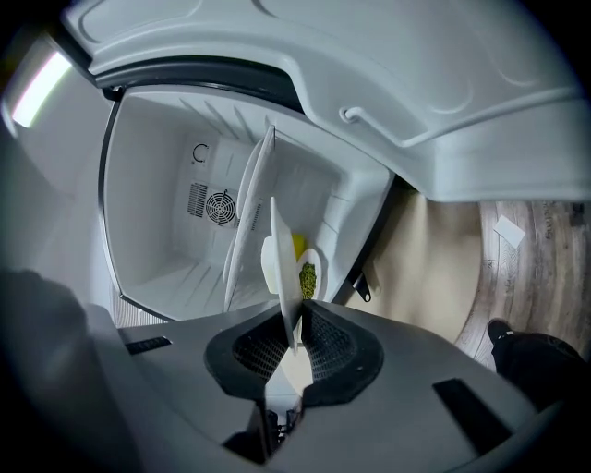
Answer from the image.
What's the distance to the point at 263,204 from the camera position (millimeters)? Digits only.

360

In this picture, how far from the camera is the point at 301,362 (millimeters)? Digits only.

315

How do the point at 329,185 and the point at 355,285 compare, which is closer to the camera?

point at 355,285

